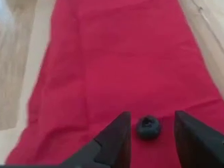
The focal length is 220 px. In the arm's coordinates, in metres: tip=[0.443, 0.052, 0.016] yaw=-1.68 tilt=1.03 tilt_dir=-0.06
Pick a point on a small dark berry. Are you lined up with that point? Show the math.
Small dark berry: pixel (148, 126)
Spot straight below the gripper: (153, 135)
Offset right in the picture ≈ -0.003 m
Offset up in the picture ≈ 0.007 m
Picture right, in the arm's axes = (cos(yaw), sin(yaw)) = (cos(-1.68), sin(-1.68)) = (-0.109, -0.994)
Picture up, in the arm's axes = (-sin(yaw), cos(yaw)) = (0.994, -0.109)
Move = offset right × picture right + offset up × picture up = -0.003 × (-0.109, -0.994) + 0.007 × (0.994, -0.109) = (0.007, 0.002) m
New position = tip + move = (0.443, 0.052) + (0.007, 0.002) = (0.450, 0.054) m
Distance to move = √(0.007² + 0.002²) = 0.007 m
Lined up (within 0.02 m)? 0.007 < 0.02, so yes
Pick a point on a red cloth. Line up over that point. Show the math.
Red cloth: pixel (119, 60)
Spot straight below the gripper: (153, 135)
Offset right in the picture ≈ -0.023 m
Offset up in the picture ≈ 0.064 m
Picture right, in the arm's axes = (cos(yaw), sin(yaw)) = (cos(-1.68), sin(-1.68)) = (-0.109, -0.994)
Picture up, in the arm's axes = (-sin(yaw), cos(yaw)) = (0.994, -0.109)
Move = offset right × picture right + offset up × picture up = -0.023 × (-0.109, -0.994) + 0.064 × (0.994, -0.109) = (0.066, 0.016) m
New position = tip + move = (0.443, 0.052) + (0.066, 0.016) = (0.509, 0.068) m
Distance to move = √(0.066² + 0.016²) = 0.068 m
Lined up before the move (within 0.02 m)? 0.068 ≥ 0.02, so no
